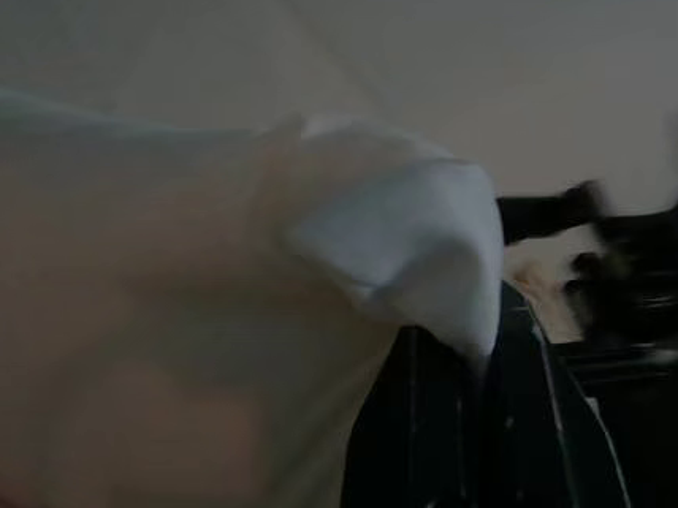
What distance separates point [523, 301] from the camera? ~3.1in
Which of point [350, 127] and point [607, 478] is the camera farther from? point [350, 127]
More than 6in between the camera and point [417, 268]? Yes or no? no
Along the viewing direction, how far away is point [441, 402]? ~2.8in
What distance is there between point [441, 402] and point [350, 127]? ~1.5in
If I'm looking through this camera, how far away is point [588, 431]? ~2.7in
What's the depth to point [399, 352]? ~3.0in
